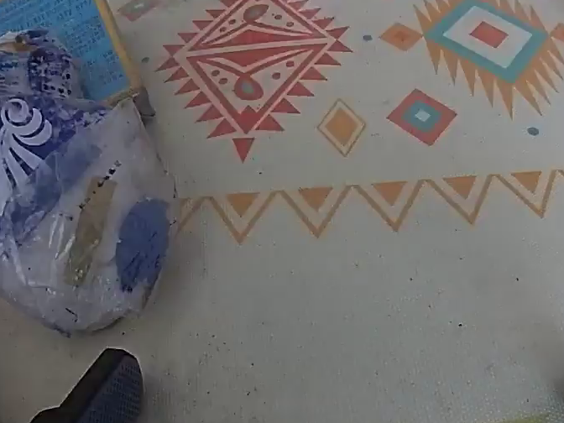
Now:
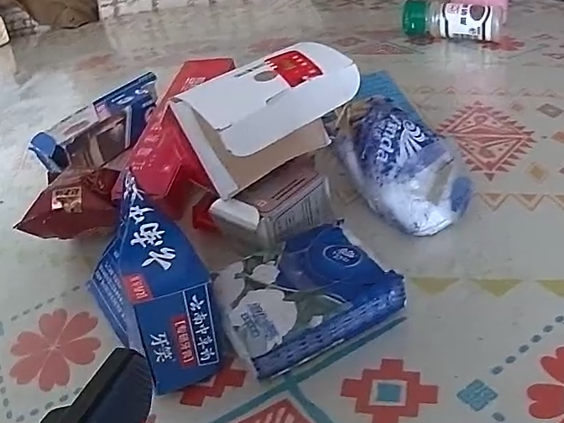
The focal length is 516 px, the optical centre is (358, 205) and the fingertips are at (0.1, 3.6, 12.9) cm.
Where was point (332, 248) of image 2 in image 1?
out of view
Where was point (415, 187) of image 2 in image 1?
[31, 262]
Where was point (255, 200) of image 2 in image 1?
out of view
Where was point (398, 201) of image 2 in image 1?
[13, 292]
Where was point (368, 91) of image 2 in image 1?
[8, 27]
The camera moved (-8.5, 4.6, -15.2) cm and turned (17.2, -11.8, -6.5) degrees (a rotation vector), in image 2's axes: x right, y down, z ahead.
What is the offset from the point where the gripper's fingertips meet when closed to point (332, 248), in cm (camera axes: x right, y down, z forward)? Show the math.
Same point in image 1: out of view, so can't triangulate
Depth by eye ~ 22.8 cm
Right of the camera = (x - centre x) * depth / focal length = (332 - 358) * 22.8 / 516 = -1.1 cm
Down from the camera = (y - centre y) * depth / focal length = (248 - 205) * 22.8 / 516 = 1.9 cm
From the fingertips = (right, down, depth) - fingertips = (-1.1, 1.9, 22.8) - (0.1, 3.6, 12.9) = (-1.2, -1.7, 9.9) cm
Between the fingers? no
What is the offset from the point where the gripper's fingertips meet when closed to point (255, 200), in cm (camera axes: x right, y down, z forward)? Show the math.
Same point in image 1: out of view, so can't triangulate
Depth by eye ~ 24.4 cm
Right of the camera = (x - centre x) * depth / focal length = (255 - 358) * 24.4 / 516 = -4.9 cm
Down from the camera = (y - centre y) * depth / focal length = (200 - 205) * 24.4 / 516 = -0.2 cm
From the fingertips = (right, down, depth) - fingertips = (-4.9, -0.2, 24.4) - (0.1, 3.6, 12.9) = (-5.0, -3.8, 11.5) cm
Between the fingers? no
